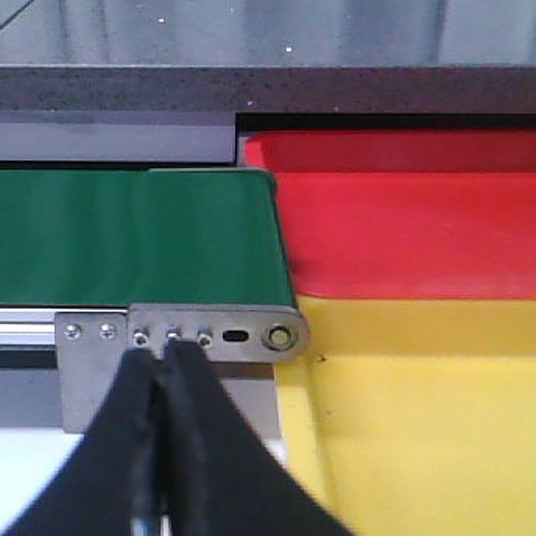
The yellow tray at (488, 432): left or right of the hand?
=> right
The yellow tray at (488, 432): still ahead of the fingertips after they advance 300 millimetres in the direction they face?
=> no
